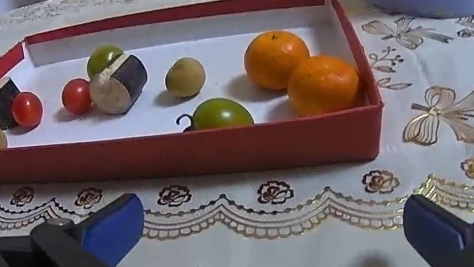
Estimate the camera's range to the red tomato located at (74,97). Answer: 285 millimeters
Do you know how wide the stray green fruit located at (185,80) is? Answer: 26 millimeters
Which is farther out, the stray green fruit located at (185,80) or the red-rimmed white tray located at (141,142)? Answer: The stray green fruit
